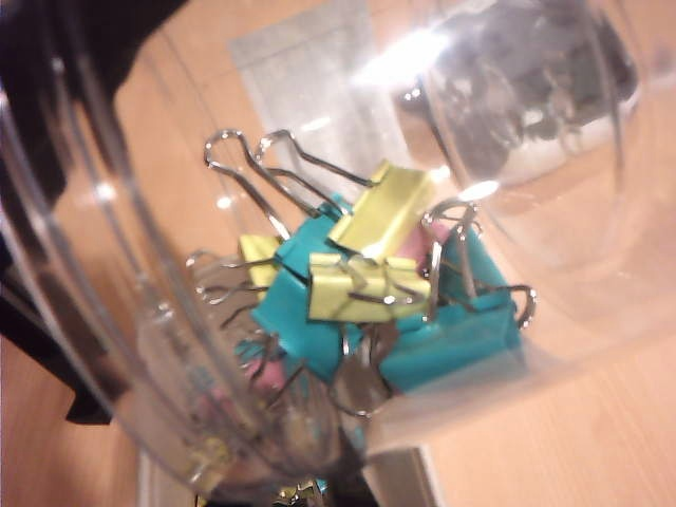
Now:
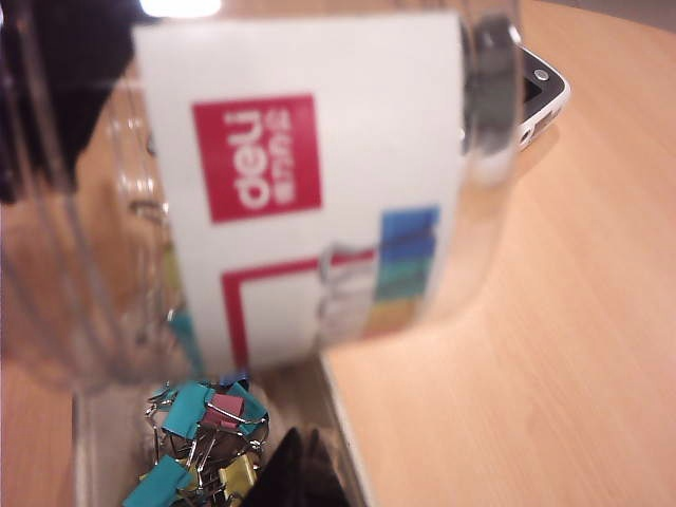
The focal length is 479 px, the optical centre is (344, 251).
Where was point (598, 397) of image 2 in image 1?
[669, 407]
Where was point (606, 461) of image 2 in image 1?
[674, 473]
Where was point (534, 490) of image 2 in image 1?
[598, 497]
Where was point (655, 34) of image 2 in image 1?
out of view
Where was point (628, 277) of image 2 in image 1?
out of view
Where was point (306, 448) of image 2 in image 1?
on the gripper
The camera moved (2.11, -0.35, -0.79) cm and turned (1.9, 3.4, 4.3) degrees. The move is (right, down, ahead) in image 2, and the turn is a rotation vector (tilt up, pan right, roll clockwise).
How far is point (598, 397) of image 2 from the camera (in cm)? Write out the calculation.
Same point in image 1: (669, 407)
Lens distortion: small
With the camera's turn undone = (669, 407) rotated by (-1.9, -3.4, -4.3) degrees = (643, 395)
Parallax in x = 643 − 598 = 45 px
Pixels from centre = 643 − 344 = 299 px
Depth = (focal length × move right − pixels from centre × move ahead) ÷ parallax = (479 × 2.11 − 299 × (-0.79)) ÷ 45 = (1010.69 − (-236.21)) ÷ 45 = 1246.9 ÷ 45 = 27.7 cm
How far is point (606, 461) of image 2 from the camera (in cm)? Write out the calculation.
Same point in image 1: (674, 473)
Lens distortion: small
With the camera's turn undone = (674, 473) rotated by (-1.9, -3.4, -4.3) degrees = (654, 460)
Parallax in x = 654 − 606 = 48 px
Pixels from centre = 654 − 344 = 310 px
Depth = (focal length × move right − pixels from centre × move ahead) ÷ parallax = (479 × 2.11 − 310 × (-0.79)) ÷ 48 = (1010.69 − (-244.9)) ÷ 48 = 1255.59 ÷ 48 = 26.2 cm
